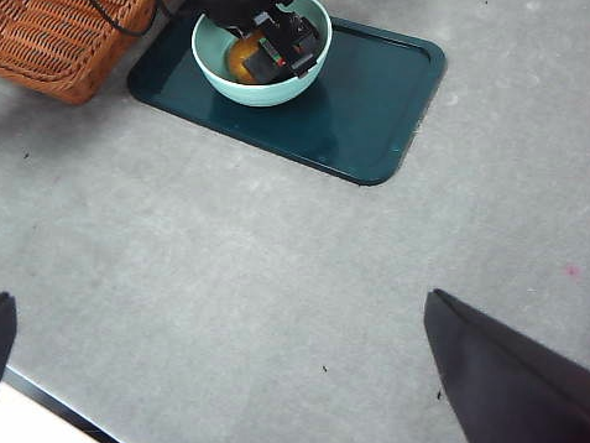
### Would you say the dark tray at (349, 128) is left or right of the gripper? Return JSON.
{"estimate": "right"}

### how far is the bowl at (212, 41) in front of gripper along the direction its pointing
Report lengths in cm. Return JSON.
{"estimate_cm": 39.8}

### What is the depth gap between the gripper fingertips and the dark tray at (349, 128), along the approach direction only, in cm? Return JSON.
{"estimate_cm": 35.5}

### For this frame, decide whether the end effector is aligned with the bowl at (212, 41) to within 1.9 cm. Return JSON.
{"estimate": true}

